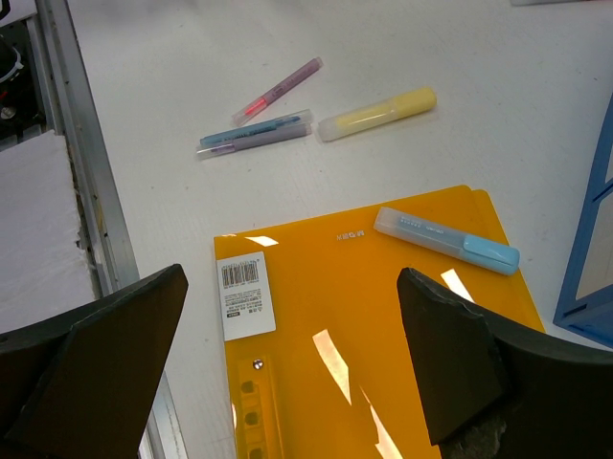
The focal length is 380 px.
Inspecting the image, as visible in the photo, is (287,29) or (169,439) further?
(287,29)

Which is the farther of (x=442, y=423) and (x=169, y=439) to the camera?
(x=169, y=439)

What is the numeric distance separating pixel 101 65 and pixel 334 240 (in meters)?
0.388

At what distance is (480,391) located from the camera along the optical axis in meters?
0.081

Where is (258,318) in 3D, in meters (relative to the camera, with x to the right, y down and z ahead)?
(-0.039, 0.067, 0.302)

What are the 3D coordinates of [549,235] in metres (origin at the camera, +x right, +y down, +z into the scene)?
(0.204, 0.000, 0.313)

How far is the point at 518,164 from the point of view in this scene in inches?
13.50

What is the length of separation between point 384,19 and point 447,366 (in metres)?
0.451

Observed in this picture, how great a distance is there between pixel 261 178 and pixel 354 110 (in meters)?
0.116

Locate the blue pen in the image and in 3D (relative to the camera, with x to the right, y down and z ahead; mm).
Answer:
[445,239], at (113, 4, 305)

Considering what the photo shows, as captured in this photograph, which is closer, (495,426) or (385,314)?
(495,426)

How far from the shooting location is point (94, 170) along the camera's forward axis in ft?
1.364

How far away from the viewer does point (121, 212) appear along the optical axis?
380mm

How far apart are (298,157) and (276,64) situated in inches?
5.33

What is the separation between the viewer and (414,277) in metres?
0.133

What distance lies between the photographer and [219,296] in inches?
12.31

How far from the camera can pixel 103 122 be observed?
0.431 m

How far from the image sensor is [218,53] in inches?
17.79
